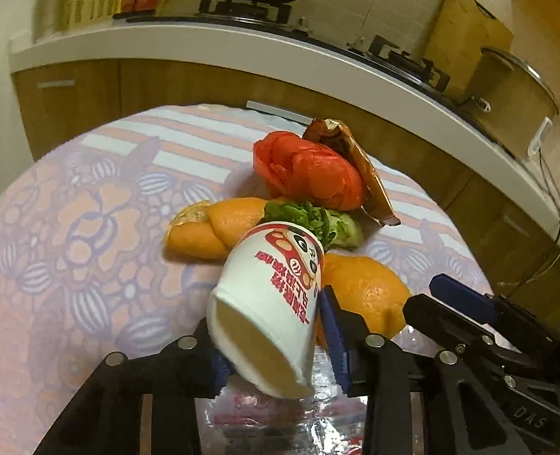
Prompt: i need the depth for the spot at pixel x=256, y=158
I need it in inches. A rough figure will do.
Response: It's roughly 6 inches from the lens.

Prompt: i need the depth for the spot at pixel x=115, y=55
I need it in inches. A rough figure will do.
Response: It's roughly 10 inches from the lens.

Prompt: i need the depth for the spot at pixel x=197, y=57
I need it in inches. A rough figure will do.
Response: It's roughly 10 inches from the lens.

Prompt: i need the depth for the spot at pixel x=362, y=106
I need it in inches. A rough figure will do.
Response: It's roughly 11 inches from the lens.

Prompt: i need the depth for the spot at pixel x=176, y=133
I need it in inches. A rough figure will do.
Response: It's roughly 9 inches from the lens.

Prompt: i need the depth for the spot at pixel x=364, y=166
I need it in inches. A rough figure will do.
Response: It's roughly 6 inches from the lens.

